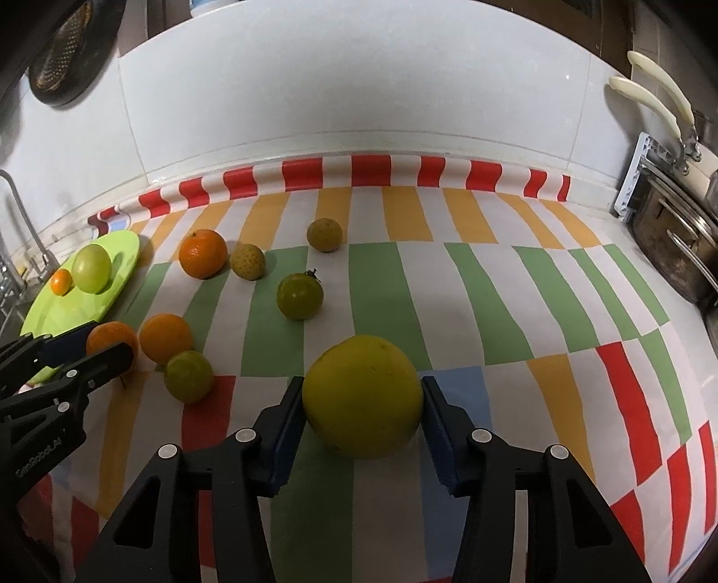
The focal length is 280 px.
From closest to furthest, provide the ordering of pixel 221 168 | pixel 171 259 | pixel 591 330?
pixel 591 330, pixel 171 259, pixel 221 168

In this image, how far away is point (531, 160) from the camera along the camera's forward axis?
0.894ft

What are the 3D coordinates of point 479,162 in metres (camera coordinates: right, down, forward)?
(0.132, -0.167, 0.264)

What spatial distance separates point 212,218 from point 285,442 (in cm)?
27.2

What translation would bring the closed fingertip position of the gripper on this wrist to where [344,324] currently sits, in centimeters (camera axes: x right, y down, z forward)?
(-1.2, -2.7, 3.8)

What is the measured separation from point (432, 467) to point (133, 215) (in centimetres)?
44.4

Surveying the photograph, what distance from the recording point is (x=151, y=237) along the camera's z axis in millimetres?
249

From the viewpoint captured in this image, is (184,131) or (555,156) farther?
(555,156)

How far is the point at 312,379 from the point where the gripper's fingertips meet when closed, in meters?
0.039

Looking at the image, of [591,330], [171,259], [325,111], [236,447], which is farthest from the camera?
[325,111]

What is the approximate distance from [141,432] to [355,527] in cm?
13.3

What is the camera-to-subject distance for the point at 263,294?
18.4 cm

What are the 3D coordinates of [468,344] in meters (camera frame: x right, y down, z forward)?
(0.063, 0.021, 0.156)

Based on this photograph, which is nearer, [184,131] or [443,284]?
[443,284]

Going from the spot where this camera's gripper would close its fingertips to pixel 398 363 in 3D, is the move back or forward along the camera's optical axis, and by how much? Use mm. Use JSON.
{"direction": "back", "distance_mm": 31}

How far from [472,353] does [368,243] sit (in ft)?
0.392

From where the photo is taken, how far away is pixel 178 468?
0.054m

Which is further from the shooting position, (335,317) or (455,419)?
(335,317)

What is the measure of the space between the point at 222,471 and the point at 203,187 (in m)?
0.317

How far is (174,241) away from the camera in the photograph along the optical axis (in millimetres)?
237

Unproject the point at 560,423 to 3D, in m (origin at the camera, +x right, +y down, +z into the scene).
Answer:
(0.113, 0.066, 0.118)

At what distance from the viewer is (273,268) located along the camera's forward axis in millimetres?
201

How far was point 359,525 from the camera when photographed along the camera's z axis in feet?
0.309

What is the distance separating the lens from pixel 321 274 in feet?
0.643

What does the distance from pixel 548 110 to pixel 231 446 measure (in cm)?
42.3

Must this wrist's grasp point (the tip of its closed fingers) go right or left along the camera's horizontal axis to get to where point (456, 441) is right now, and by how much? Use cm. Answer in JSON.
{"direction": "right", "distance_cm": 2.6}

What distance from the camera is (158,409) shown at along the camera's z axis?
0.125 metres
